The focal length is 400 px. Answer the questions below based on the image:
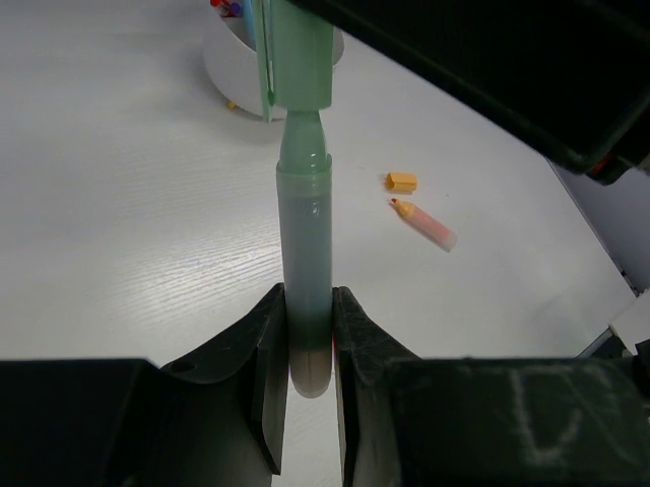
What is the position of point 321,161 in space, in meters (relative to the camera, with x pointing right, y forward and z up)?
(-0.002, 0.101, 0.022)

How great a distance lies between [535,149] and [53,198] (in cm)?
37.7

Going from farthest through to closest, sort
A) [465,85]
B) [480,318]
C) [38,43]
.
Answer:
1. [480,318]
2. [38,43]
3. [465,85]

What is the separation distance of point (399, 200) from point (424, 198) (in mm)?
46

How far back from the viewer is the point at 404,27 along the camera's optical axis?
0.236ft

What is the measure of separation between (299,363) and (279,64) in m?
0.080

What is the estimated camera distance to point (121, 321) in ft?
1.047

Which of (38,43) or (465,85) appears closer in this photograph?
(465,85)

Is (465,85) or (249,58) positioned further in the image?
(249,58)

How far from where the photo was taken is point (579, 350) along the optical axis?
555 millimetres

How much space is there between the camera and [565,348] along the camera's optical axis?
54.4 centimetres

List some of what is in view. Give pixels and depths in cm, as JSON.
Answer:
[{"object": "short pink pencil", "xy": [427, 223], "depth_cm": 50.9}, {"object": "cup", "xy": [225, 71], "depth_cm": 41.5}]

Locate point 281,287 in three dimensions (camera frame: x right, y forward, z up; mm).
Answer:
(-16, 134, -13)

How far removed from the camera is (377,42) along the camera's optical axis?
74mm

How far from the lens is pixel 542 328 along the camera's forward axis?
54.0 centimetres

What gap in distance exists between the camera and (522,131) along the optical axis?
0.078 m

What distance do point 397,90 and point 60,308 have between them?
53.1 cm

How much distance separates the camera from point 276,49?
8.8cm
